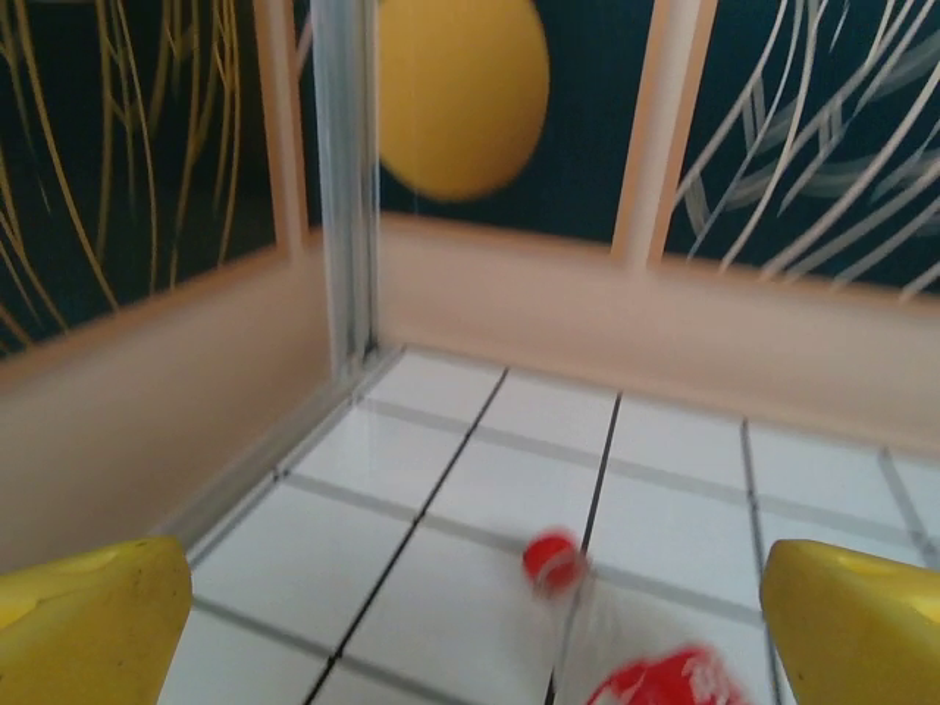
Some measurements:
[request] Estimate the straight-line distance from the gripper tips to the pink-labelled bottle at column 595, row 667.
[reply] roughly 222 mm
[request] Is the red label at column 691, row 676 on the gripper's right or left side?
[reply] right
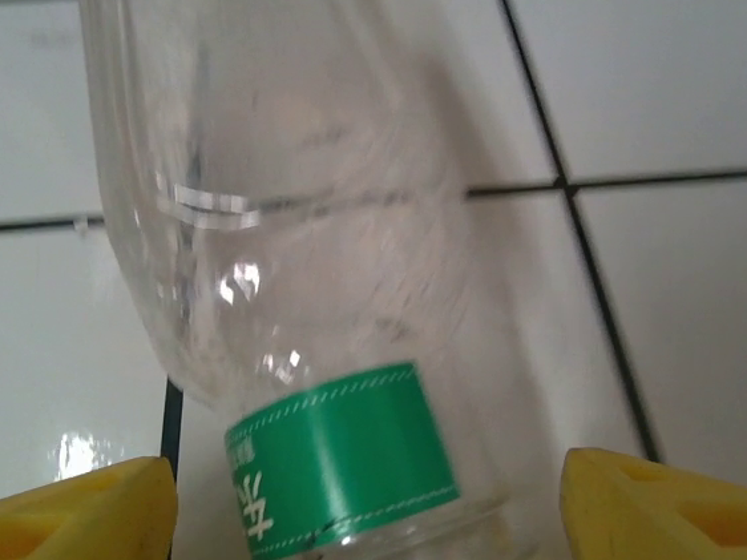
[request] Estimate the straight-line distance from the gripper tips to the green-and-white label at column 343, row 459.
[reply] roughly 30 mm
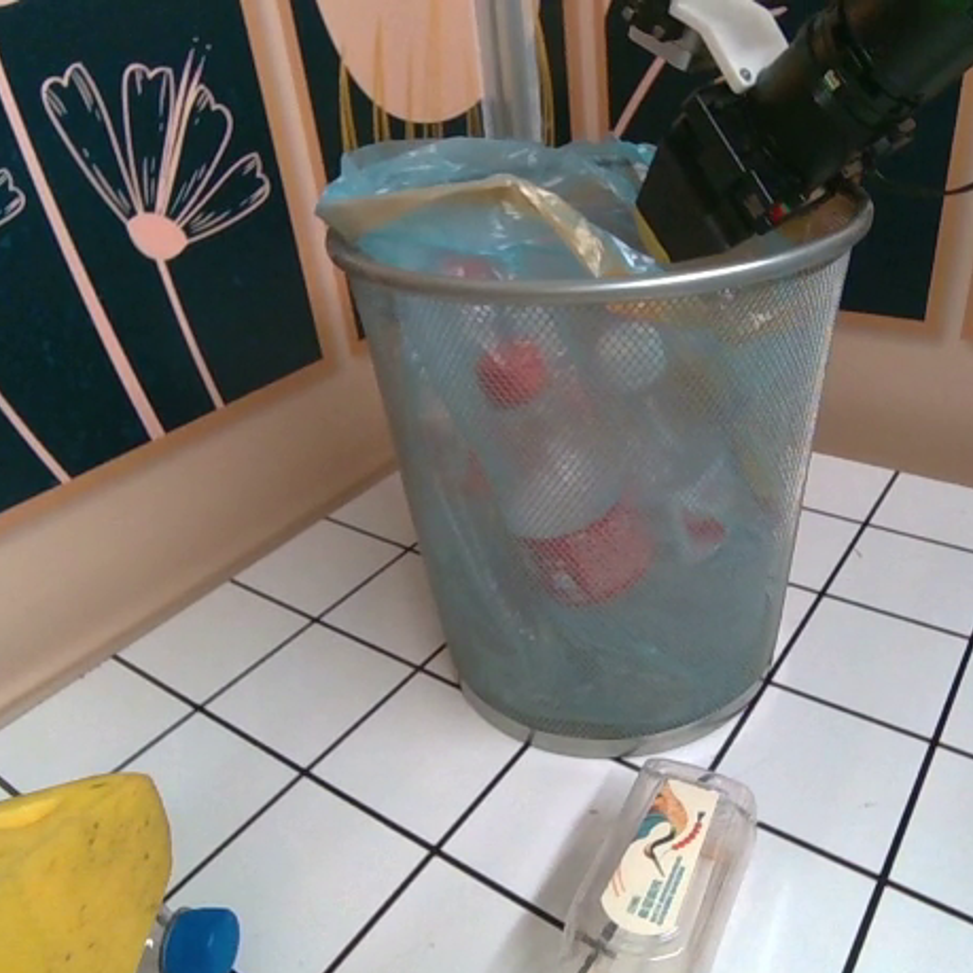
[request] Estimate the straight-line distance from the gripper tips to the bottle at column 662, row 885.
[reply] roughly 282 mm
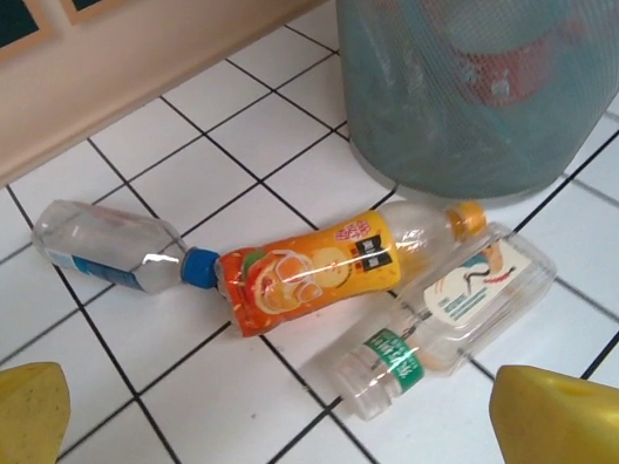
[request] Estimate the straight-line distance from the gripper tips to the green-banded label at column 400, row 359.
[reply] roughly 218 mm
